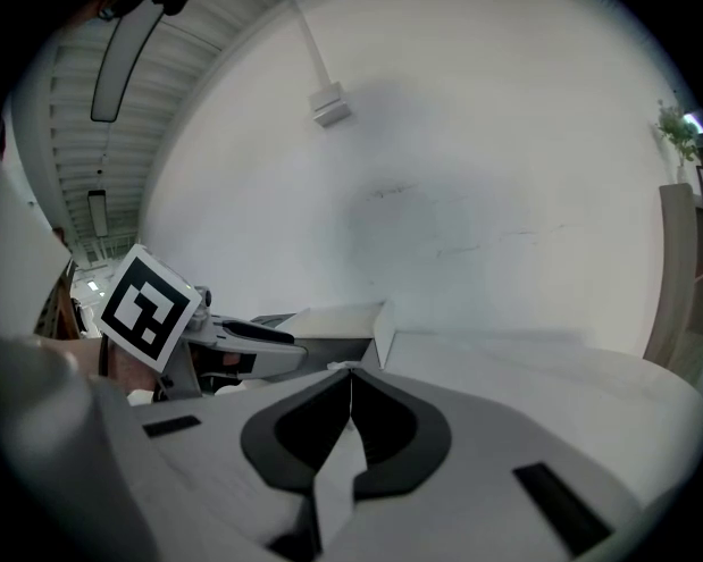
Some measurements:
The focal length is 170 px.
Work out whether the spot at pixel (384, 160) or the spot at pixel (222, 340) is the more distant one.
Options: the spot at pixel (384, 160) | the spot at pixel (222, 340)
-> the spot at pixel (384, 160)
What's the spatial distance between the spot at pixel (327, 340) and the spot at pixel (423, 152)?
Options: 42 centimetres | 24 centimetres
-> 42 centimetres
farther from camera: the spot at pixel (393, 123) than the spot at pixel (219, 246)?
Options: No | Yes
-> No
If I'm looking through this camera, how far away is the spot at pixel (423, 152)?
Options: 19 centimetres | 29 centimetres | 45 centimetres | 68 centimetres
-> 29 centimetres
